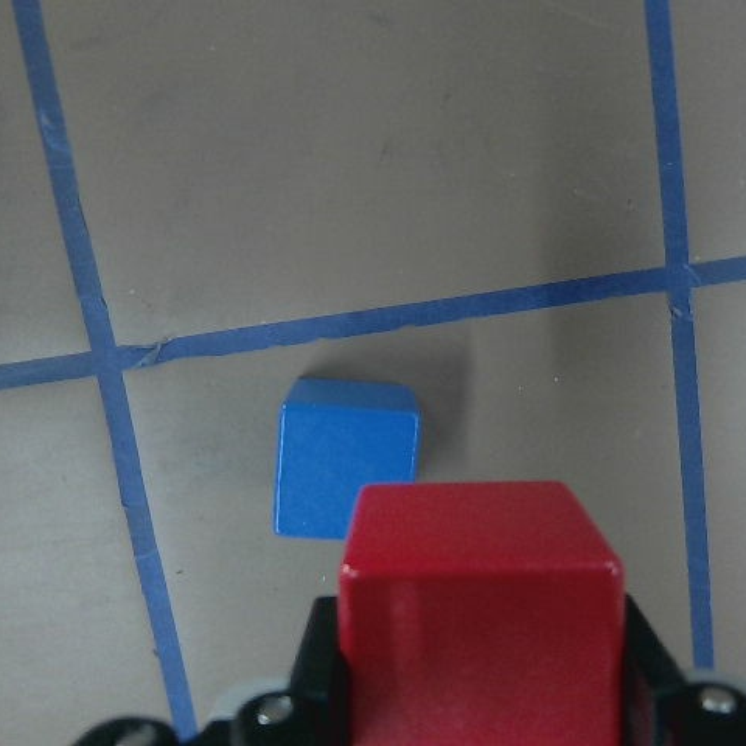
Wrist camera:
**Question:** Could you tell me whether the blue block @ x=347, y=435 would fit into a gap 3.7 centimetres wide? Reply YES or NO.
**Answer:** NO

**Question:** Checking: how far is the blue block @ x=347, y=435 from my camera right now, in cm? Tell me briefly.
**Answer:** Estimated at 25.3 centimetres.

